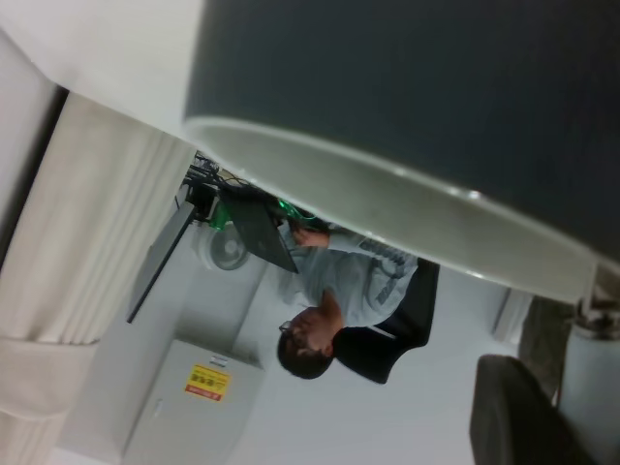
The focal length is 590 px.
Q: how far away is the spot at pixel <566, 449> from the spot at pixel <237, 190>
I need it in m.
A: 1.699 m
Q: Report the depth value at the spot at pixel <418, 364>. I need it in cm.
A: 276.8 cm
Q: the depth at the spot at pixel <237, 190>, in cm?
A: 175.9 cm
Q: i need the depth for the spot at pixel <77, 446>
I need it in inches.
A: 107.3 in
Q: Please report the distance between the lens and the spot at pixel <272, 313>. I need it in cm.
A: 279.1 cm
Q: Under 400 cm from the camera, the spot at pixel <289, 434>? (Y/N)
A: Y
